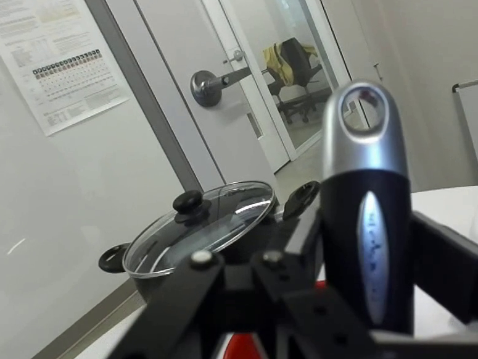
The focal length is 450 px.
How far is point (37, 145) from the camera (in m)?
2.344
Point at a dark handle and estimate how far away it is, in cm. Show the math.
Position in the image: (347, 187)
Opposite edges: (324, 254), (406, 250)
Size in pixels = sqrt((406 - 324)^2 + (254 - 250)^2) = 82 px
Physical size ≈ 2.7 cm
Depth = focal length * physical size / size in pixels = 450 * 2.7 / 82 = 14.8 cm
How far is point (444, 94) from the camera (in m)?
1.924
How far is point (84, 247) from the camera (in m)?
2.463
